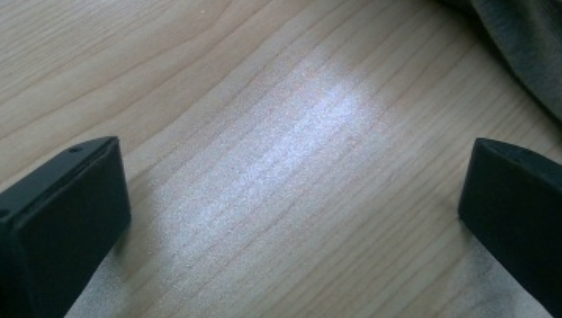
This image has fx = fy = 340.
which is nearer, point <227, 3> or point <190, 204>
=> point <190, 204>
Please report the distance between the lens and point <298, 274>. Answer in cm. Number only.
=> 9.1
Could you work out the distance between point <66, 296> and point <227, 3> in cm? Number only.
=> 10.6
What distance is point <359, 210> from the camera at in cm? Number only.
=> 9.8
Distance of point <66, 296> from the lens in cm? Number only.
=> 6.3
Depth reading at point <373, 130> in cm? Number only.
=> 10.8
